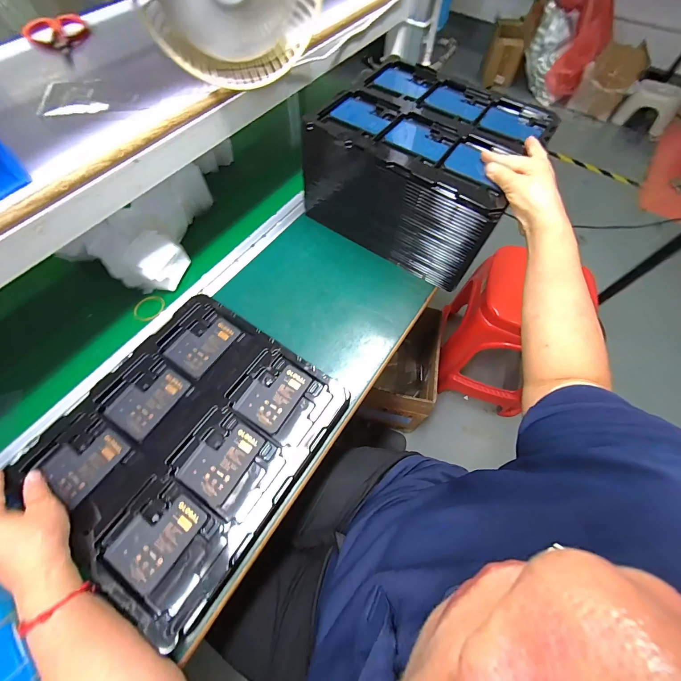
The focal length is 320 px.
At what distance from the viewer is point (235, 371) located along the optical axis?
1.441ft

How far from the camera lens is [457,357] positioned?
3.584ft

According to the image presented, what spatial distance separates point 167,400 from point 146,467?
0.269 feet

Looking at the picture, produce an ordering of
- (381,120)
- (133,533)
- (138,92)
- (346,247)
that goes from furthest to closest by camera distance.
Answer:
(346,247) → (381,120) → (138,92) → (133,533)

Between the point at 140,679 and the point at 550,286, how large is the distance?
580mm

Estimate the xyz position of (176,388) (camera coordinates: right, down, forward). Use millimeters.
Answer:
(-221, 64, 426)

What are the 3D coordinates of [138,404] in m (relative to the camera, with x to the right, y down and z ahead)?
(-0.263, 0.083, 0.413)

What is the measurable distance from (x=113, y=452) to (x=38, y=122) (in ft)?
1.235

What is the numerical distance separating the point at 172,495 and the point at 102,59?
58.1cm

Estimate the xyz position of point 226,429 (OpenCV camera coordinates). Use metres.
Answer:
(-0.147, 0.114, 0.406)

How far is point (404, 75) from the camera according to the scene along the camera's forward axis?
0.563m

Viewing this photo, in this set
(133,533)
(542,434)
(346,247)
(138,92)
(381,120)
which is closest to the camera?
(542,434)

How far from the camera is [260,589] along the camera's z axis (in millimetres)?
490

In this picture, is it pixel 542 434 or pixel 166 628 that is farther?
pixel 166 628

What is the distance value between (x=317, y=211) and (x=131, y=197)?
0.316 metres

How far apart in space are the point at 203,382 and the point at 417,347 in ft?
2.735

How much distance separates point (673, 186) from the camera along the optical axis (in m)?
1.909

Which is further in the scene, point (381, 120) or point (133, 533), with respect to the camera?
point (381, 120)

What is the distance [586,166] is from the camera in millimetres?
1898

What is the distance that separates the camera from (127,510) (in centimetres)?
36.2

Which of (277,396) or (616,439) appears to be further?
(277,396)

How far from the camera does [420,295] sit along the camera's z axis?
1.805ft

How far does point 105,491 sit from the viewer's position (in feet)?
1.235
